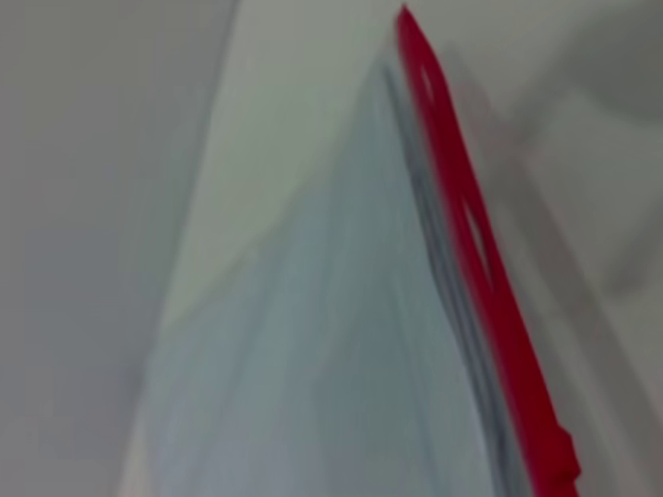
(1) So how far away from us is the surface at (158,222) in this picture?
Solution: 19.1 inches
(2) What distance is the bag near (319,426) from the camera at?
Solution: 12.4 inches
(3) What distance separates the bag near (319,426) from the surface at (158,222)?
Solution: 8.2 inches
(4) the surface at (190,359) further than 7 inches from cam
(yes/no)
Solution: yes
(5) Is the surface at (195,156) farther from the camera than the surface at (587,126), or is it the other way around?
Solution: the surface at (195,156)
